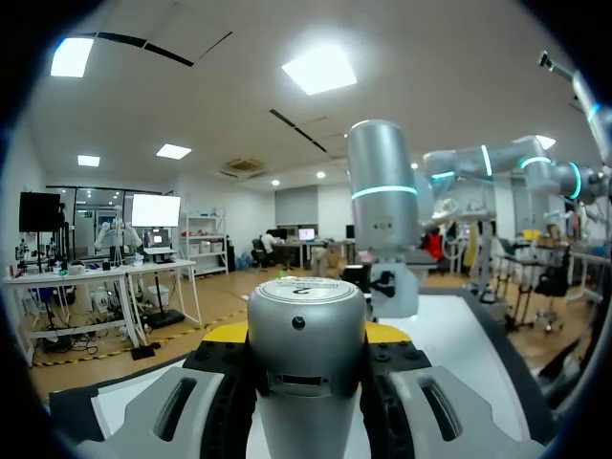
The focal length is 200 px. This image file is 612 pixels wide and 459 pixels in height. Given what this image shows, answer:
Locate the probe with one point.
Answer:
(306,325)

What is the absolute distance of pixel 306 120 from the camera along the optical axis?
260.3cm

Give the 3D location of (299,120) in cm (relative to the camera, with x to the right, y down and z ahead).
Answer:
(-15.9, -169.1, 259.9)

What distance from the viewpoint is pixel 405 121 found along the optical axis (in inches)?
96.81

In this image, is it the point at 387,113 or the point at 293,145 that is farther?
the point at 293,145

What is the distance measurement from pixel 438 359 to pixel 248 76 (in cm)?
248.1

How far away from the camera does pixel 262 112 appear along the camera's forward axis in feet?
7.57

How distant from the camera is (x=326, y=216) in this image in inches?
211.34

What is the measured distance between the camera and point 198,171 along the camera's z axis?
166.76 inches

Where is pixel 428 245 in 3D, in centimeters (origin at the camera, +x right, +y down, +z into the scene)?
(266.7, 20.2, 402.9)

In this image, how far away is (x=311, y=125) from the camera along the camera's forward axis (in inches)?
108.97

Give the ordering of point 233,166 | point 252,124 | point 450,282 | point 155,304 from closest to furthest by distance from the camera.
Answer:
1. point 155,304
2. point 252,124
3. point 450,282
4. point 233,166

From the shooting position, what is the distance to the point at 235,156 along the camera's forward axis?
3687mm

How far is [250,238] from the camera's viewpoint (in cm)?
556.2

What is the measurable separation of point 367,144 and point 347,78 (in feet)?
6.72

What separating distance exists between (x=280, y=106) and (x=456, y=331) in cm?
278.3

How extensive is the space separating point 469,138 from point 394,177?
379.9cm

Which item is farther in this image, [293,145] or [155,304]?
[293,145]
